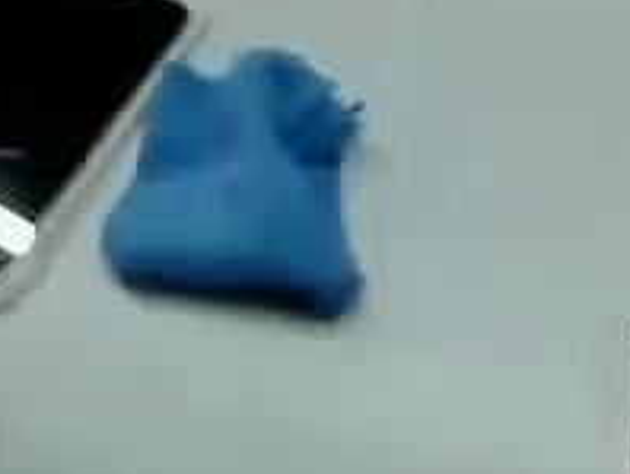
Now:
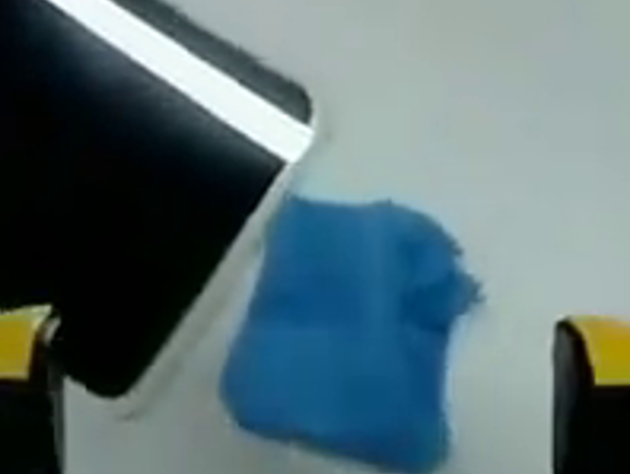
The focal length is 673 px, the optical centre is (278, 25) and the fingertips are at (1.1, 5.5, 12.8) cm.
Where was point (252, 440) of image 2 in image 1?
[141, 296]
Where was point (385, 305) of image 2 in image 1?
[266, 138]
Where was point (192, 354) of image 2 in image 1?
[75, 226]
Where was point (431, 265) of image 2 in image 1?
[304, 92]
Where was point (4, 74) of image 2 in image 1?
out of view
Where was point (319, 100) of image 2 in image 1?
[196, 9]
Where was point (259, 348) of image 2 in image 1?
[142, 200]
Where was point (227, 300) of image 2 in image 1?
[109, 172]
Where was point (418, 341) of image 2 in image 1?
[308, 177]
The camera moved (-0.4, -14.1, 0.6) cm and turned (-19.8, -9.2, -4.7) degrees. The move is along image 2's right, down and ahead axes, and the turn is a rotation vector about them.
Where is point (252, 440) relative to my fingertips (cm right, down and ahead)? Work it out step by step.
Same point in image 1: (141, 296)
Lens distortion: too large to triangulate
Depth: about 22.5 cm
Right of the camera: about -1.0 cm
Down from the camera: about 16.1 cm
From the fingertips = (right, down, depth) - fingertips = (-1.0, 16.1, 22.5) - (1.1, 5.5, 12.8) = (-2.1, 10.6, 9.7) cm
If I closed now, would that point be between the fingertips? no
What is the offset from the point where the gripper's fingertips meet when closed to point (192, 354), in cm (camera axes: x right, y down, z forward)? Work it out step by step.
Same point in image 1: (75, 226)
Lens distortion: large, but it has little effect on this depth
With the camera's turn undone = (75, 226) rotated by (19.8, 9.2, 4.7) degrees = (189, -27)
Disparity in y = -27 - 354 = -381 px
Pixels from centre = -27 - 25 = -52 px
Depth = (focal length * move down - pixels from centre * move ahead) / disparity = (673 * (-14.1) - (-52) * 0.6) / (-381) = (-9489.3 - (-31.2)) / (-381) = -9458.1 / (-381) = 24.8 cm
Right of the camera: about -3.5 cm
Down from the camera: about 13.4 cm
From the fingertips = (right, down, depth) - fingertips = (-3.5, 13.4, 24.8) - (1.1, 5.5, 12.8) = (-4.6, 7.9, 12.0) cm
If I closed now, would that point be between the fingertips? no
